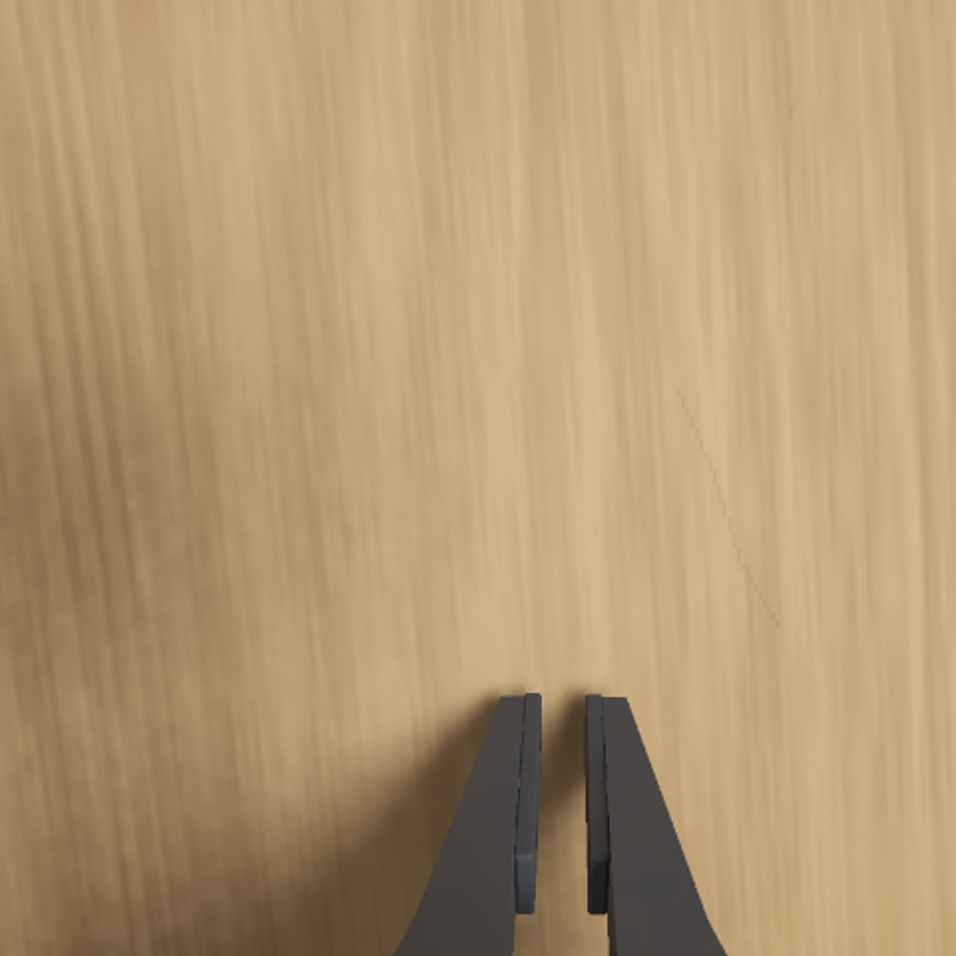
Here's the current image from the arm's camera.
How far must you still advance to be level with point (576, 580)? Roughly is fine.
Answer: 1 centimeter.
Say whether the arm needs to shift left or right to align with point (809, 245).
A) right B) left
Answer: A
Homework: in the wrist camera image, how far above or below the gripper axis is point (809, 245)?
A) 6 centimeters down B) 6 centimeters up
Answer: B
